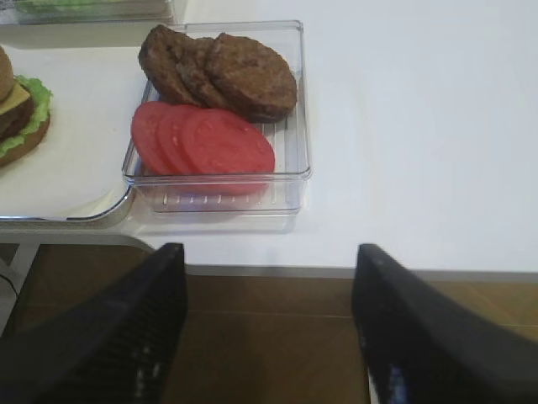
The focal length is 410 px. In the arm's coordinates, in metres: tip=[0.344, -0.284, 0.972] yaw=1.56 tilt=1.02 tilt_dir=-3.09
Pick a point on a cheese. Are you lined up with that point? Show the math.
Cheese: at (19, 94)
Where the gripper would land if lowered straight down: (293, 386)
Offset right in the image ~ -0.220 m
Offset up in the image ~ 0.220 m
Image right, in the arm's axes = (cos(yaw), sin(yaw)) = (cos(1.56), sin(1.56)) = (0.011, 1.000)
Image up, in the arm's axes = (-sin(yaw), cos(yaw)) = (-1.000, 0.011)
Move = offset right * image right + offset up * image up = -0.220 * (0.011, 1.000) + 0.220 * (-1.000, 0.011) = (-0.222, -0.218) m
Goal = tip + move = (0.344, -0.284) + (-0.222, -0.218) = (0.122, -0.502) m
Length of the move = sqrt((-0.222)**2 + (-0.218)**2) = 0.311 m
Lined up (within 0.02 m)? 0.311 >= 0.02, so no
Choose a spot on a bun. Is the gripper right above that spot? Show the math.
Bun: at (34, 138)
Where the gripper would land if lowered straight down: (293, 386)
Offset right in the image ~ -0.216 m
Offset up in the image ~ 0.198 m
Image right, in the arm's axes = (cos(yaw), sin(yaw)) = (cos(1.56), sin(1.56)) = (0.011, 1.000)
Image up, in the arm's axes = (-sin(yaw), cos(yaw)) = (-1.000, 0.011)
Move = offset right * image right + offset up * image up = -0.216 * (0.011, 1.000) + 0.198 * (-1.000, 0.011) = (-0.200, -0.214) m
Goal = tip + move = (0.344, -0.284) + (-0.200, -0.214) = (0.144, -0.498) m
Length of the move = sqrt((-0.200)**2 + (-0.214)**2) = 0.293 m
Lined up (within 0.02 m)? 0.293 >= 0.02, so no
